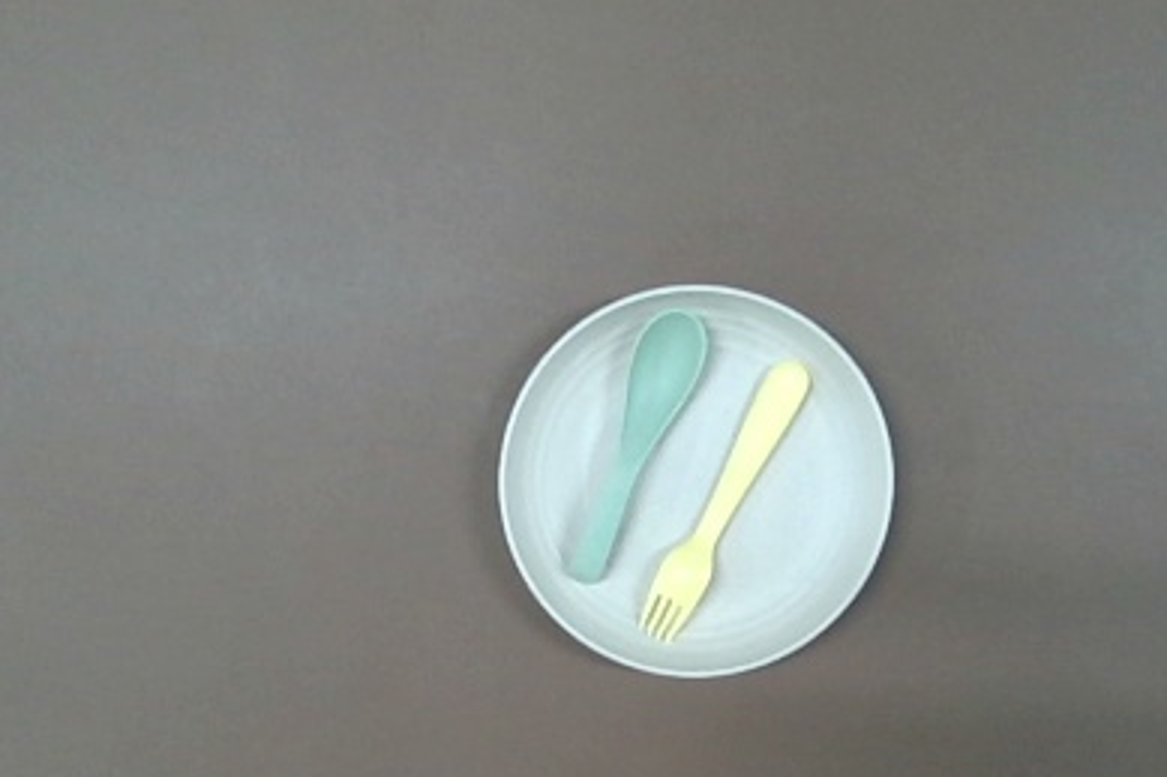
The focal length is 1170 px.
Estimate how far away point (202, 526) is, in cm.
62.8
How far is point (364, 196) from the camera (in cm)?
60.5
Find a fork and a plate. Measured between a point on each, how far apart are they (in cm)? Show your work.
Fork: at (727, 493), depth ≈ 60.6 cm
Plate: at (823, 538), depth ≈ 61.1 cm
Offset across the image ≈ 5.6 cm
Depth offset = 61.1 - 60.6 = 0.5 cm
Total distance = sqrt(offset across the image^2 + depth offset^2) = sqrt(5.6^2 + 0.5^2) = 5.6 cm
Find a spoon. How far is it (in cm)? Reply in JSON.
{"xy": [637, 433], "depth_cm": 60.0}
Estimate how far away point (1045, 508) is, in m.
0.607
